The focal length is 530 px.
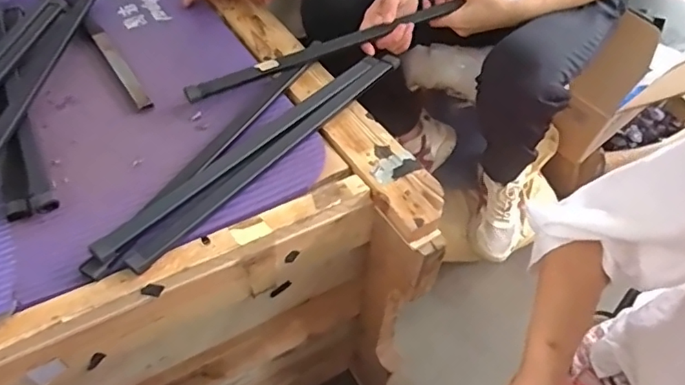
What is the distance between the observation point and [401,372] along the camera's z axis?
100.7 cm

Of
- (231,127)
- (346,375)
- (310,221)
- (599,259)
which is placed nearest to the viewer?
(599,259)

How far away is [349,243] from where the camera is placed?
672 mm

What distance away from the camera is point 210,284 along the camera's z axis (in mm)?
569

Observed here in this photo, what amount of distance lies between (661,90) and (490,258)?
0.542 m

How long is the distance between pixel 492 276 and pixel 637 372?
2.118ft

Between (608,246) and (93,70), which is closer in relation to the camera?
(608,246)

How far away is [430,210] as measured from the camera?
0.606m

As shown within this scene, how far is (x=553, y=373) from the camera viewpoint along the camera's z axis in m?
0.432

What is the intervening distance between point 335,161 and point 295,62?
0.619 ft

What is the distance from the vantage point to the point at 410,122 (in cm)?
105.4

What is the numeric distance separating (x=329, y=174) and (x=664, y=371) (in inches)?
15.42

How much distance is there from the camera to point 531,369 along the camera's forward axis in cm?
43.5

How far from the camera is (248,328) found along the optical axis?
2.389ft

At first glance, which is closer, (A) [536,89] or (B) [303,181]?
(B) [303,181]

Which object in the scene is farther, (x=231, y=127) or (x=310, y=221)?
(x=231, y=127)

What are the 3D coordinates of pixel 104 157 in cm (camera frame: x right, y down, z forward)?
(-29.4, -4.4, 66.1)

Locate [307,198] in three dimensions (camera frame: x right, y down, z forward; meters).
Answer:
(-0.040, 0.007, 0.609)

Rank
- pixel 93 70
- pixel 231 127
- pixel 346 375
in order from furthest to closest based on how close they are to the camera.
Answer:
pixel 346 375 > pixel 93 70 > pixel 231 127

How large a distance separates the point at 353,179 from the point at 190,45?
16.11 inches

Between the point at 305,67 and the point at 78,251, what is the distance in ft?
1.270

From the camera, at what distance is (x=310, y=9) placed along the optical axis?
0.877 m

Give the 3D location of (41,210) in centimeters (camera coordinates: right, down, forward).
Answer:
(-32.2, 1.9, 57.1)
